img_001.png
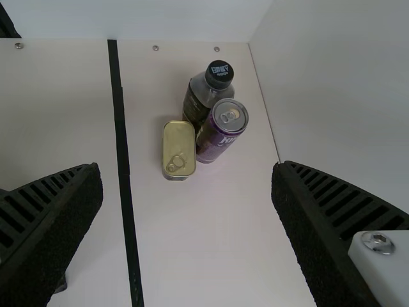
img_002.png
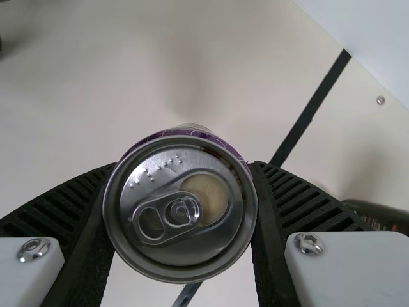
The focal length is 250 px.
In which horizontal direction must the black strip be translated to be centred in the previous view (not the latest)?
right
